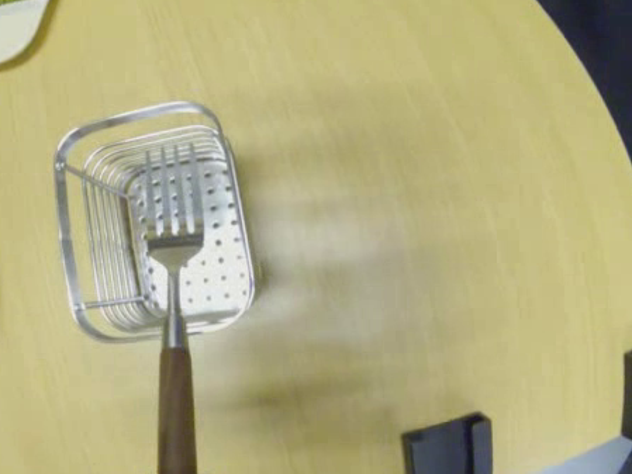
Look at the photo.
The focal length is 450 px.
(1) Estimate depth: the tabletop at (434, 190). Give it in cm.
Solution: Approximately 29.0 cm.
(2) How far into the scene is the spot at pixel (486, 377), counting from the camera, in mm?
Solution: Approximately 273 mm.
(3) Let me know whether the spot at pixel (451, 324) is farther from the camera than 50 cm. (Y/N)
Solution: N.
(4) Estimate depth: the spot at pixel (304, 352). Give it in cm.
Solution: Approximately 26.6 cm.
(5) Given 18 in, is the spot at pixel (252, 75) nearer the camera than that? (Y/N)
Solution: Y.
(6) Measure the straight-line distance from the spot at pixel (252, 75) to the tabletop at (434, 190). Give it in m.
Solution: Approximately 0.149 m.
